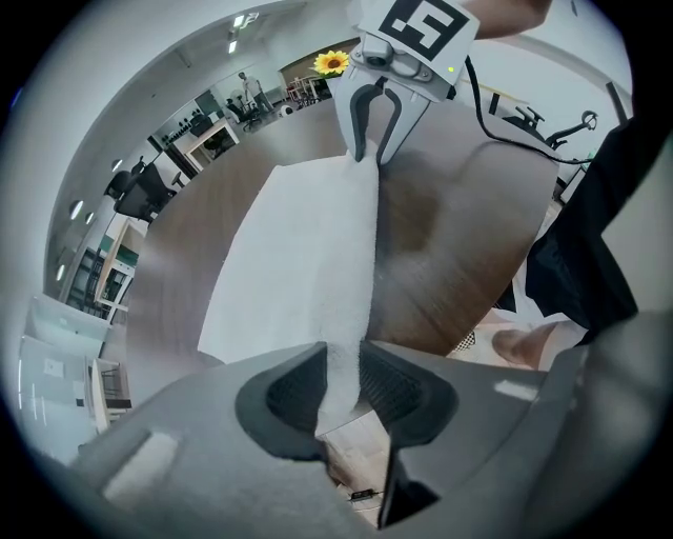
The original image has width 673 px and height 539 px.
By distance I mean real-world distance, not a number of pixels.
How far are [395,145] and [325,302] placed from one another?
0.189 meters

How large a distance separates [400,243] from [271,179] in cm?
21.1

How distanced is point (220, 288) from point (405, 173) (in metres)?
0.280

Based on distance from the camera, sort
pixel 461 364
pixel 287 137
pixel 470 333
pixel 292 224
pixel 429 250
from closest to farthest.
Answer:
pixel 461 364 < pixel 470 333 < pixel 429 250 < pixel 292 224 < pixel 287 137

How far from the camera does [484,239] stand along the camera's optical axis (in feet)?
0.411

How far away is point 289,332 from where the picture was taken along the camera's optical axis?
0.127 metres

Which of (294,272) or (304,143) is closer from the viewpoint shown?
(294,272)

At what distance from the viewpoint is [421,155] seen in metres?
0.193

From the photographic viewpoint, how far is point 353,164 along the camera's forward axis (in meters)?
0.177

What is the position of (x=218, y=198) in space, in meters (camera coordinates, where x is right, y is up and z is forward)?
(-0.261, 0.144, 0.278)

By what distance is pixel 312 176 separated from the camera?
18.6cm

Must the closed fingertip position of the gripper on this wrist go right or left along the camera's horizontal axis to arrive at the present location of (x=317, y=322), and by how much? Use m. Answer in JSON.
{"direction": "left", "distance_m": 0.026}

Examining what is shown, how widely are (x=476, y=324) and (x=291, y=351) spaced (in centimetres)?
13.9

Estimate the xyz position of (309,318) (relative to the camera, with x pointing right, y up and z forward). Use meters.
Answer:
(-0.025, -0.045, 0.127)

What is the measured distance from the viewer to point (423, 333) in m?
0.108

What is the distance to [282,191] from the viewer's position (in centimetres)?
19.2

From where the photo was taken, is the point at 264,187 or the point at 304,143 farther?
the point at 304,143

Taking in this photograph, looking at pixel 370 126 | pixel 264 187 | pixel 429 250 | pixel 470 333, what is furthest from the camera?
pixel 370 126

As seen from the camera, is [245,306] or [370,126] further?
[370,126]

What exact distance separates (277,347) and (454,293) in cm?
16.0

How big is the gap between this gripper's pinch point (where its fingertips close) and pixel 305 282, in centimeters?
6.1

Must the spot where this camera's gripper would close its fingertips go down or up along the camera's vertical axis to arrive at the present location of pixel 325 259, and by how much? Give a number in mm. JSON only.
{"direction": "up", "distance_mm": 58}

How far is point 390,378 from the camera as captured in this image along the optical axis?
6.7 cm

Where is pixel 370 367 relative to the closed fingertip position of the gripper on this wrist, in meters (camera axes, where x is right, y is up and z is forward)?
(0.011, -0.011, -0.022)

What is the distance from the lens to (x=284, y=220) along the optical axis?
0.550 ft

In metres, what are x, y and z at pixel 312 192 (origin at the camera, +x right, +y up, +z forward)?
(-0.031, 0.085, 0.174)

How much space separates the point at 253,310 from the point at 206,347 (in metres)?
0.091
